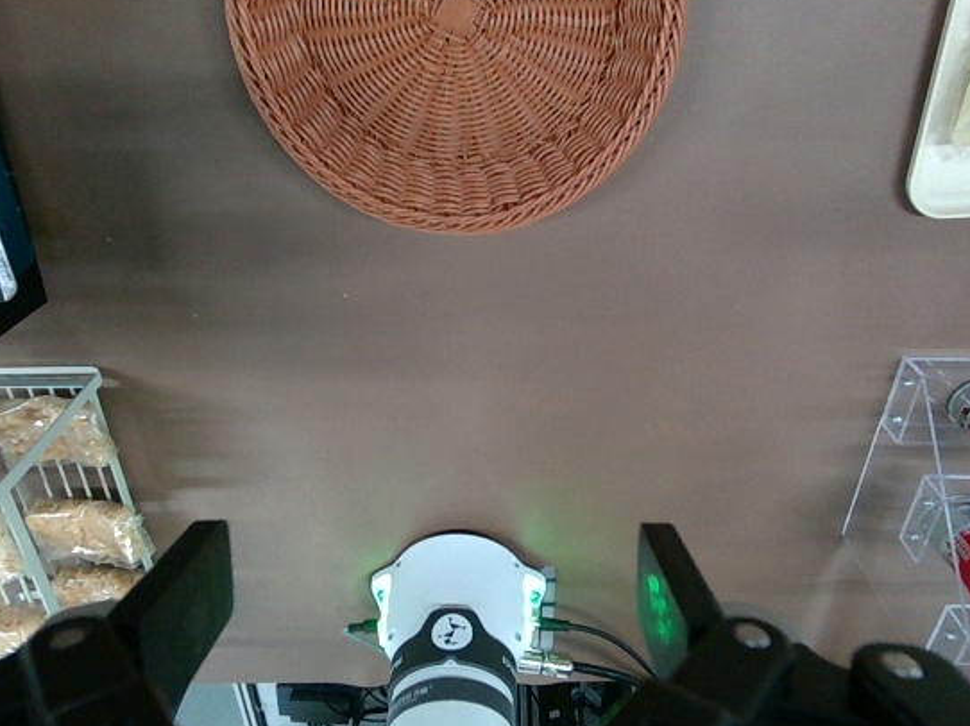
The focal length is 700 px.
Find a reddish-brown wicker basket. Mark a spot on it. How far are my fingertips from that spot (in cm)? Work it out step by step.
Where the fingertips would meet: pixel (440, 534), depth ≈ 16.3 cm
Reddish-brown wicker basket: pixel (457, 42), depth ≈ 48.7 cm
Ahead = object depth − fingertip depth = 48.7 − 16.3 = 32.4 cm
Right of the fingertips ≈ -1.2 cm
Down from the fingertips ≈ -24.2 cm
Distance = √(ahead² + right² + down²) = √(32.4² + (-1.2)² + (-24.2)²) = 40.5 cm
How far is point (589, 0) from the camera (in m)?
0.474
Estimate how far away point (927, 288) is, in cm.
58.9
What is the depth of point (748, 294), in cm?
59.3
